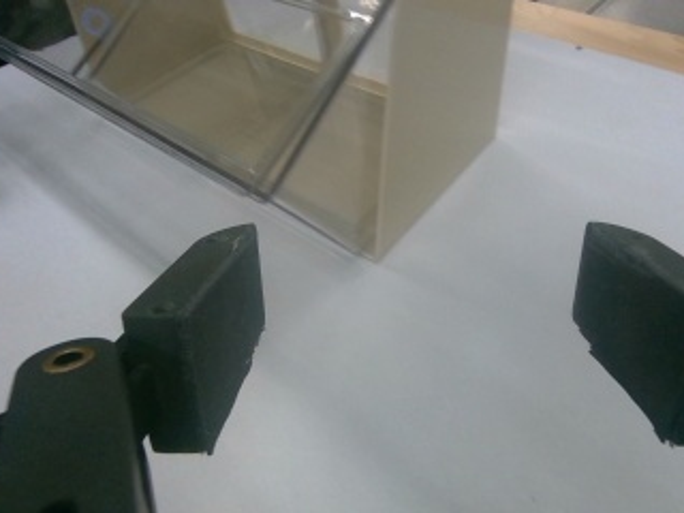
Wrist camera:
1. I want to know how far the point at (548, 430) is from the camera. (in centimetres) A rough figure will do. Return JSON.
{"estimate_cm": 18}
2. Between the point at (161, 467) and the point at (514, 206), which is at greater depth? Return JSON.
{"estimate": "point at (514, 206)"}
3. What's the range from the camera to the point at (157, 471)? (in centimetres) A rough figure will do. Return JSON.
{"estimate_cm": 19}
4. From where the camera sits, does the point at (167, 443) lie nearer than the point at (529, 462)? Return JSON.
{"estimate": true}
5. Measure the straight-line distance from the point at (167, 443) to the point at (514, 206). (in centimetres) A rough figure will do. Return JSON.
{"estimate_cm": 22}
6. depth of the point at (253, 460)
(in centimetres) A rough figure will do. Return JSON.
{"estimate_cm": 19}
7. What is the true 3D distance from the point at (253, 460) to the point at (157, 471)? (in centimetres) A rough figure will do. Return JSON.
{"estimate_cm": 4}
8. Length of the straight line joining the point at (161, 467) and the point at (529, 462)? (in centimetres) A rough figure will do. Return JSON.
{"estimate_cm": 14}
